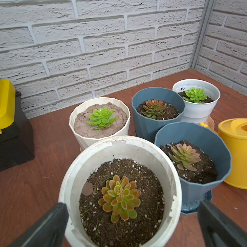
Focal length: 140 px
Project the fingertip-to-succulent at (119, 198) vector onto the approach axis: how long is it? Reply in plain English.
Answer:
3.0 inches or so.
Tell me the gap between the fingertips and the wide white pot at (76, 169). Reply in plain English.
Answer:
It measures 5.9 inches.
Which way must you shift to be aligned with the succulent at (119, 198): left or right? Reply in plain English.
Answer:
Left for the succulent at (119, 198).
